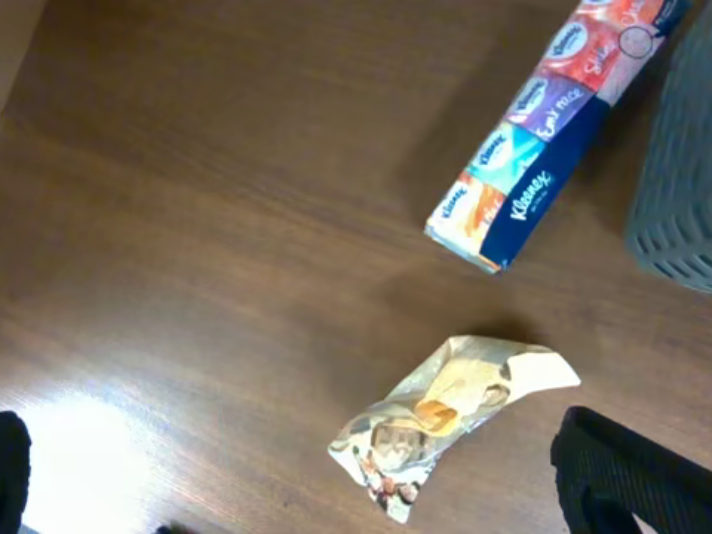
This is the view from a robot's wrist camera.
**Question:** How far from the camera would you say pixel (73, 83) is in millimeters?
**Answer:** Approx. 511 mm.

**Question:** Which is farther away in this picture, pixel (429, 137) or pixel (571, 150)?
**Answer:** Pixel (429, 137).

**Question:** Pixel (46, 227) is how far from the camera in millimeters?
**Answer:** Approx. 491 mm.

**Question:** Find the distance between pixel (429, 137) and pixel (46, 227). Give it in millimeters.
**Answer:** Approx. 412 mm.

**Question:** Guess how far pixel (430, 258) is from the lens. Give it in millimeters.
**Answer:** Approx. 453 mm.

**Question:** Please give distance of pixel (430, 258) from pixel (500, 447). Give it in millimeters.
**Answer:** Approx. 175 mm.

